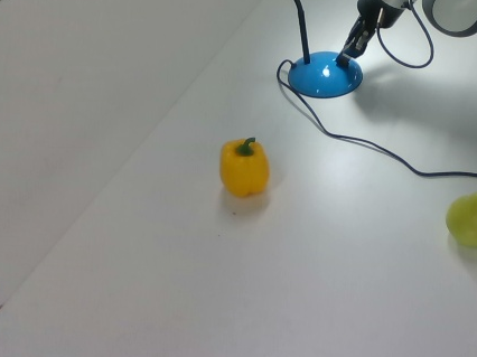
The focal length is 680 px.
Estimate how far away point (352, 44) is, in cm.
115.1
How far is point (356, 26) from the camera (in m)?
1.174
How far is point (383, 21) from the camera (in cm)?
113.7
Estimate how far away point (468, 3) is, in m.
0.964
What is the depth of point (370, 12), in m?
1.131
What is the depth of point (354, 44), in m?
1.154
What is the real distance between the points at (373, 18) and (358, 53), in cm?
6.5
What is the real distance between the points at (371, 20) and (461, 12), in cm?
20.5
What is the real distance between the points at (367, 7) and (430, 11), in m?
0.158
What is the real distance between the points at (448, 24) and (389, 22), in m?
0.173
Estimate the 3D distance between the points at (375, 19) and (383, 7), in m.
0.024
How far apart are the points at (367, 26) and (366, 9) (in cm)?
3.0
